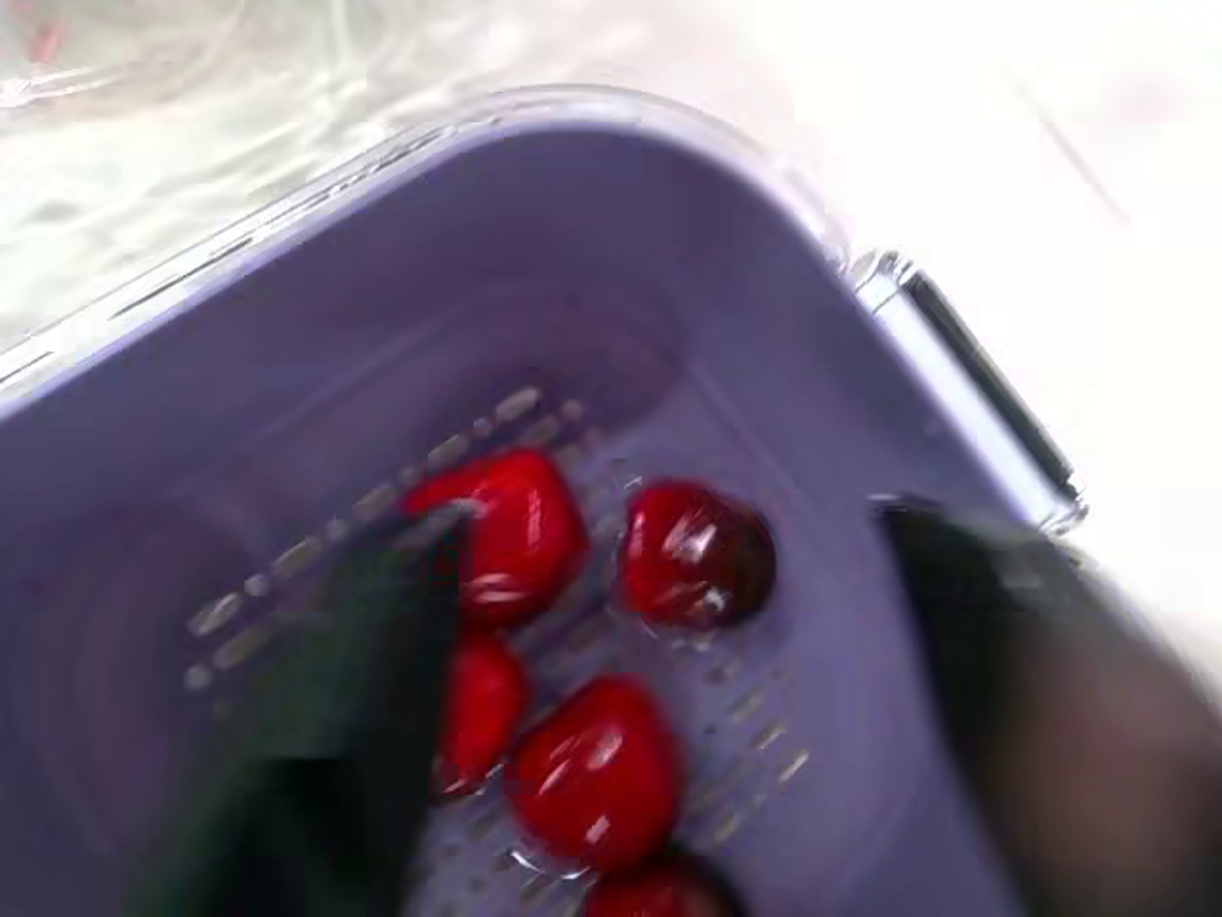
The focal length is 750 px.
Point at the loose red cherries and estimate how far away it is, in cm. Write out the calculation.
Pixel: (594, 780)
Opposite edges: (535, 840), (668, 724)
Size in pixels = sqrt((668 - 535)**2 + (840 - 724)**2) = 176 px
Physical size ~ 3.2 cm
Depth = focal length * physical size / size in pixels = 750 * 3.2 / 176 = 13.6 cm
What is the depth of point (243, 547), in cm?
14.4
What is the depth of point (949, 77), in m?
0.207
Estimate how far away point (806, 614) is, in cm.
15.9
